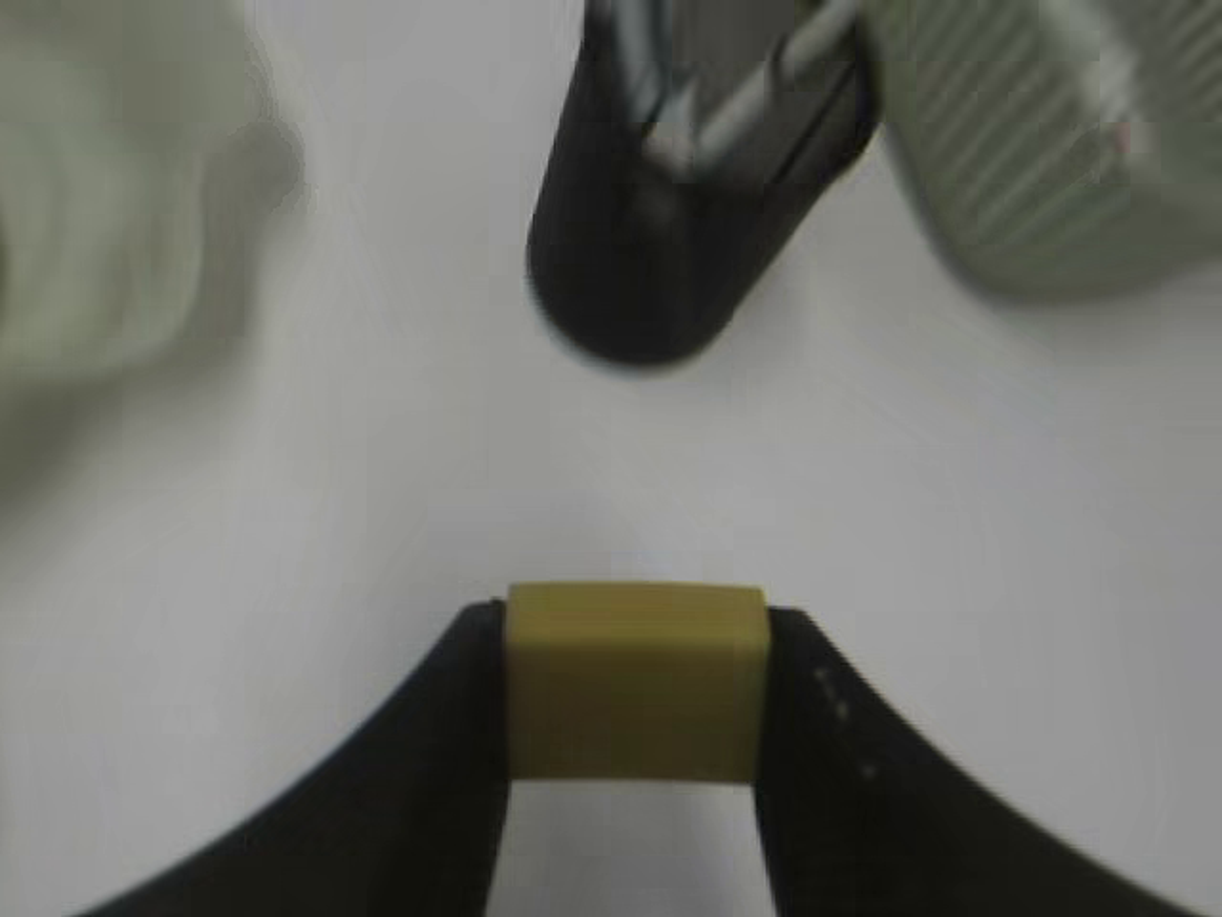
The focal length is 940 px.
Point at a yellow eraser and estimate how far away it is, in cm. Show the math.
Position in the image: (634, 709)
Edge pixels: (507, 679), (765, 684)
Apparent size = √((765 - 507)² + (684 - 679)²) = 258 px
True size ≈ 2.9 cm
Depth = focal length · true size / apparent size = 940 · 2.9 / 258 = 10.6 cm
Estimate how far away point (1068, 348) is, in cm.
37.1
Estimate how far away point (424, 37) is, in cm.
34.6
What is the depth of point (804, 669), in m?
0.10
